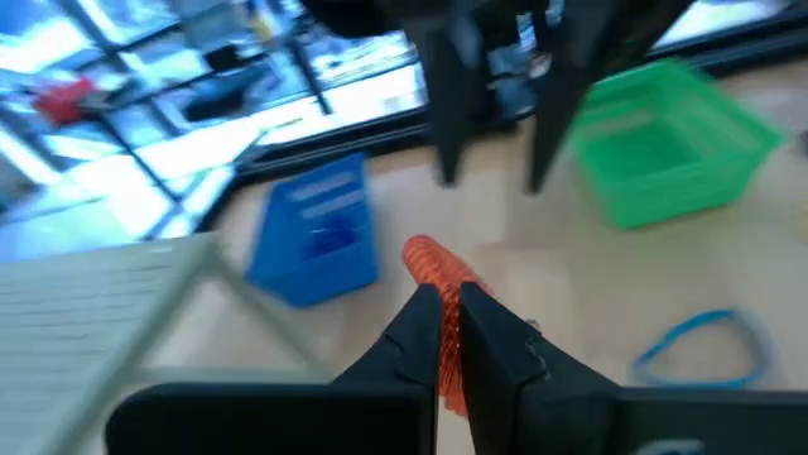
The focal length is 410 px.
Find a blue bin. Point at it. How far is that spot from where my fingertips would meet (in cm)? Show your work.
Where the fingertips would meet: pixel (445, 303), depth ~ 11.0 cm
Blue bin: pixel (320, 230), depth ~ 46.0 cm
Forward = object depth - fingertip depth = 46.0 - 11.0 = 35.0 cm
Right of the fingertips ~ -10.9 cm
Down from the fingertips ~ -2.0 cm
Straight-line distance = sqrt(forward**2 + right**2 + down**2) = sqrt(35.0**2 + (-10.9)**2 + (-2.0)**2) = 36.7 cm
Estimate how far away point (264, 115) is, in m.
2.82
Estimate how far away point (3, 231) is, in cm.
326.8
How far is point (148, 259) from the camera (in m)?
0.22
